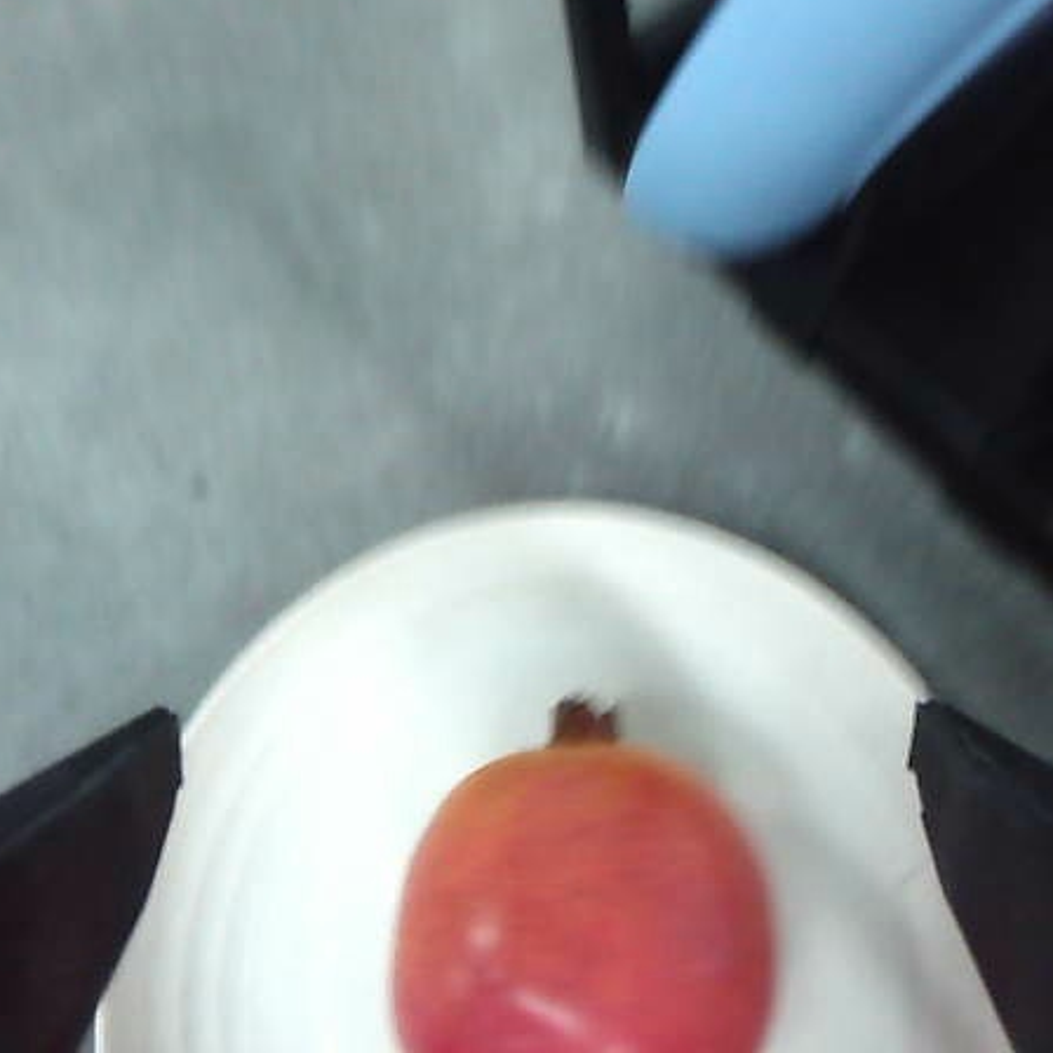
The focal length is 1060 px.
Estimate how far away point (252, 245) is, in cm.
33.4
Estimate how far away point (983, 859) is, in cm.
10.1
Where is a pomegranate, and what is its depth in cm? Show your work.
Position in the image: (586, 910)
Edge pixels: (410, 876), (762, 876)
Size in pixels = 762 - 410 = 352 px
True size ≈ 6.7 cm
Distance = focal length · true size / size in pixels = 1060 · 6.7 / 352 = 20.2 cm
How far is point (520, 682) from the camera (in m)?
0.273
